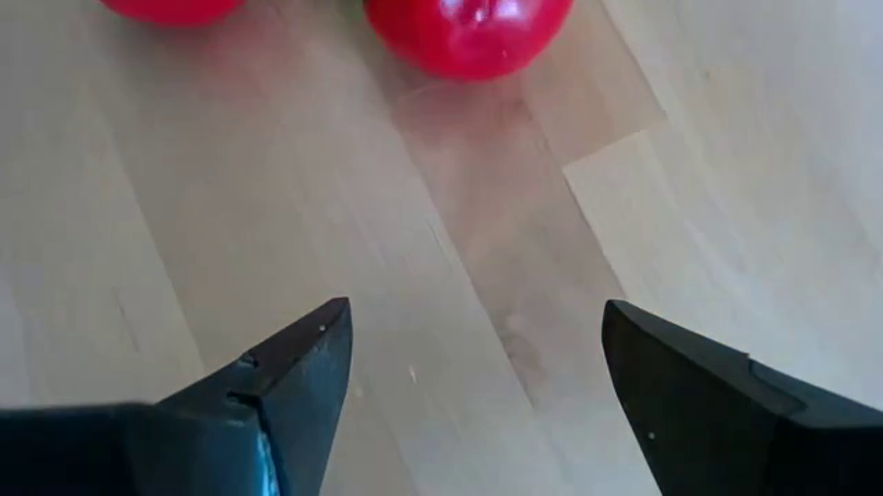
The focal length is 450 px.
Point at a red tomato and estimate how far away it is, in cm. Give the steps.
Pixel: (471, 39)
Edge pixels: (384, 39), (549, 39)
Size in pixels = 549 - 384 = 165 px
True size ≈ 5.1 cm
Depth = focal length × true size / size in pixels = 450 × 5.1 / 165 = 13.9 cm
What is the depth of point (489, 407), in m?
0.153
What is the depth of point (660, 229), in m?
0.164
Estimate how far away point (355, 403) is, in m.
0.151
